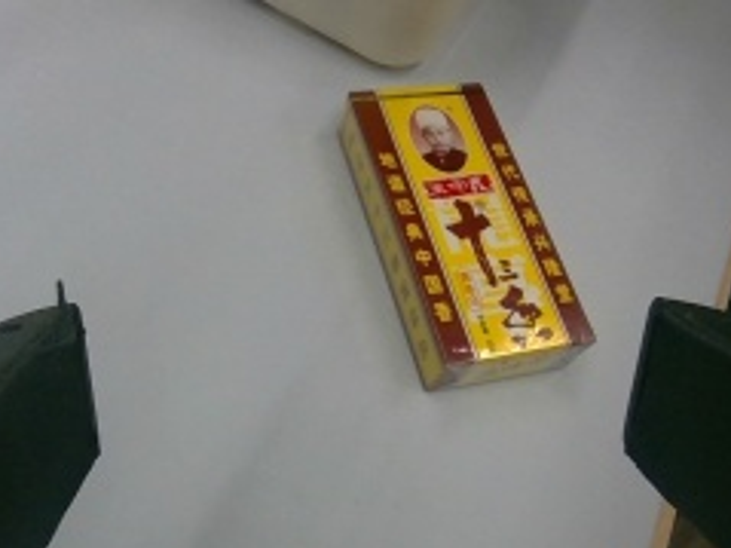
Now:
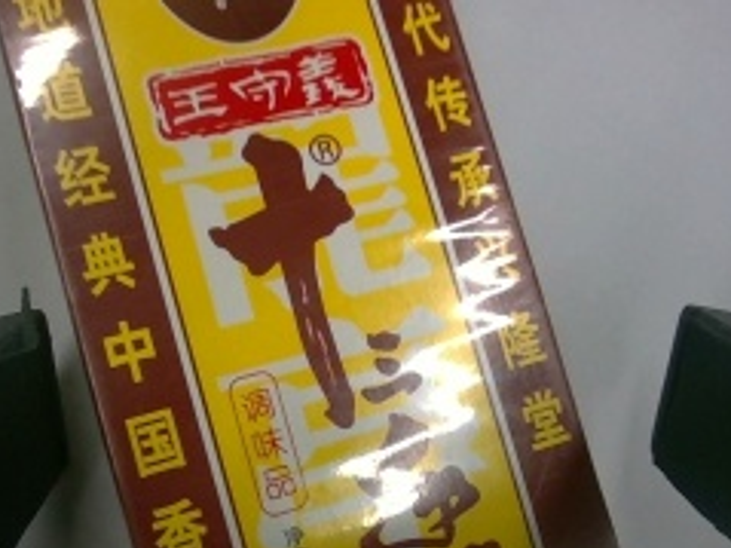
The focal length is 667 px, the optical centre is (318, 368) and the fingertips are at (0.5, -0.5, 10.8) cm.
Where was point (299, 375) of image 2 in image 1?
[477, 270]
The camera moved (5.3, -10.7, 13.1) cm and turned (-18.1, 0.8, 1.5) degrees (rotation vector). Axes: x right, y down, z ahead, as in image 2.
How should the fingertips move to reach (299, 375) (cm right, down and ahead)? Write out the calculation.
Match in image 1: (477, 270)
Lens distortion: small
Without the rotation = (477, 270) rotated by (18.1, -0.8, -1.5) degrees = (478, 32)
Parallax in y = 32 − 375 = -343 px
Pixels from centre = 32 − 368 = -336 px
Depth = (focal length × move down − pixels from centre × move ahead) / parallax = (667 × (-10.7) − (-336) × 13.1) / (-343) = (-7136.9 − (-4401.6)) / (-343) = -2735.3 / (-343) = 8.0 cm
Right of the camera = (x − centre x) × depth / focal length = (299 − 318) × 8.0 / 667 = -0.2 cm
Down from the camera = (y − centre y) × depth / focal length = (375 − 368) × 8.0 / 667 = 0.1 cm
Offset = (right, down, depth) − fingertips = (-0.2, 0.1, 8.0) − (0.5, -0.5, 10.8) = (-0.7, 0.6, -2.8) cm
Would the fingertips close on that exact spot? maybe
